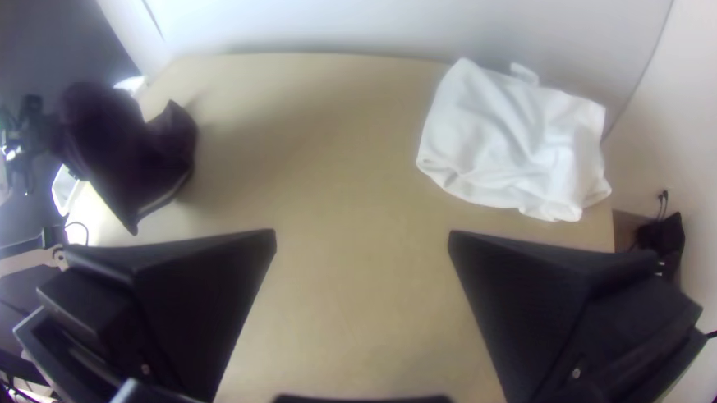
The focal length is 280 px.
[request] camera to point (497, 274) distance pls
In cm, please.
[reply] 7.5cm, roughly.
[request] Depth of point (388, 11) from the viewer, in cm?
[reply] Approximately 60.0cm.
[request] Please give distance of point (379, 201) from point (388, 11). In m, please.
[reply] Roughly 0.530m in a straight line.
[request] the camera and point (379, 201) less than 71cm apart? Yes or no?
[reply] Yes.
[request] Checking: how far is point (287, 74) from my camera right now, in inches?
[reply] Point (287, 74) sits about 21.9in away.
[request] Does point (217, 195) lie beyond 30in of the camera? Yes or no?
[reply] No.
